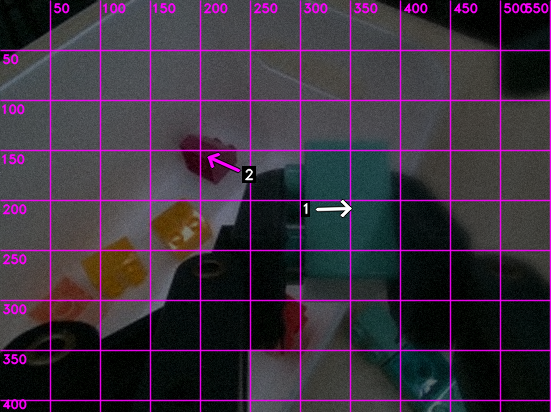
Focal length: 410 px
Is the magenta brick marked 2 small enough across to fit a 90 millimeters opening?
yes
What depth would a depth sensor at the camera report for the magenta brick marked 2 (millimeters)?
Approximately 315 millimeters.
